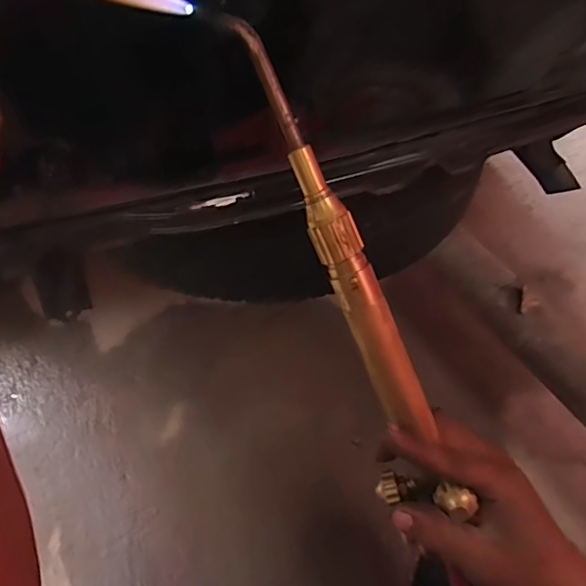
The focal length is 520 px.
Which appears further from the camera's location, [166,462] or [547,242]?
[547,242]

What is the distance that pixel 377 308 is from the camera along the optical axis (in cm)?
30.7

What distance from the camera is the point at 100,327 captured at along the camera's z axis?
4.064ft

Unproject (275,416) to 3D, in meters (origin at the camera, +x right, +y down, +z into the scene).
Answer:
(-0.035, 0.247, 1.026)

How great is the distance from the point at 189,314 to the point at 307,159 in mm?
998

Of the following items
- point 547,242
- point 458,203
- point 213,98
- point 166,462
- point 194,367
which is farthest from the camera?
point 547,242

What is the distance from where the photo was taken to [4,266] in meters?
0.440

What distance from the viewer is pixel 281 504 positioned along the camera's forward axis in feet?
3.114

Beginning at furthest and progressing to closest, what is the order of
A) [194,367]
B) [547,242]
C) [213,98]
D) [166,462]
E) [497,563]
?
[547,242], [194,367], [166,462], [213,98], [497,563]

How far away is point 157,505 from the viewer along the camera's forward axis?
3.198 ft

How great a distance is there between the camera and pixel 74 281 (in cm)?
64.0

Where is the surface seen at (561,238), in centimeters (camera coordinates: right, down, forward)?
(73.9, -15.1, 143.6)

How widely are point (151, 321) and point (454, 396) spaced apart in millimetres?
734

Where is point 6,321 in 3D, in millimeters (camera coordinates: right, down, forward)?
(-649, 65, 1154)

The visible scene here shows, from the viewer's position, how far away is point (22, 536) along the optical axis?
26.0 cm

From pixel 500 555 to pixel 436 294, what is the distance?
0.876 meters

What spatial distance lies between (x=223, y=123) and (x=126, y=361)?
0.876m

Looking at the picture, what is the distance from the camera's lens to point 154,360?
1186 mm

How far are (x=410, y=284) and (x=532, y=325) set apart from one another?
0.276 metres

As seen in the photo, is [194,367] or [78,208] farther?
[194,367]

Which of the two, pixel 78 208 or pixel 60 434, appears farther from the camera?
pixel 60 434

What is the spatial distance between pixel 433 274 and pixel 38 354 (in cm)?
92.0

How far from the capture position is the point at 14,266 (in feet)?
1.467
